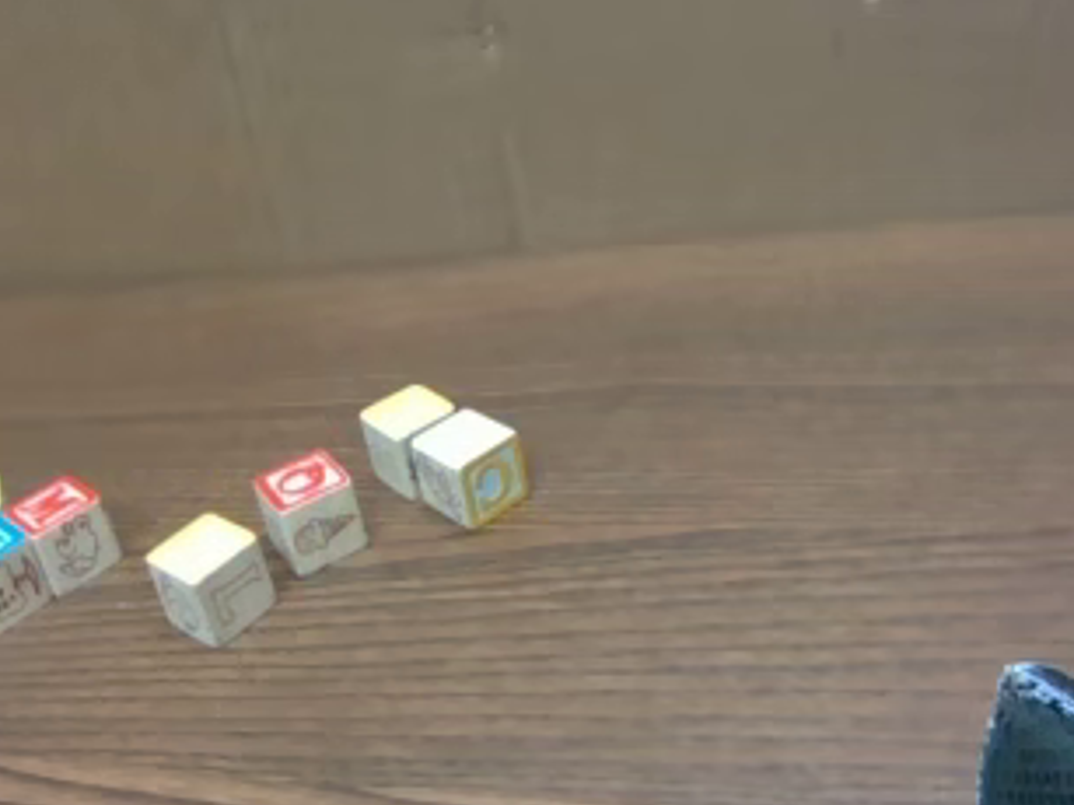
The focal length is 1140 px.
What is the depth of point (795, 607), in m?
0.357
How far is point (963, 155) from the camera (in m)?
0.564
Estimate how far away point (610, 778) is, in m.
0.314
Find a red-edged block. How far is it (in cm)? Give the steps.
Position in the image: (61, 512)
Edge pixels: (42, 487), (96, 577)
Span in the image = √((96 - 42)² + (577 - 487)²) = 105 px
Real span ≈ 4.2 cm
Distance = focal length · real span / span in the image = 1140 · 4.2 / 105 = 45.6 cm
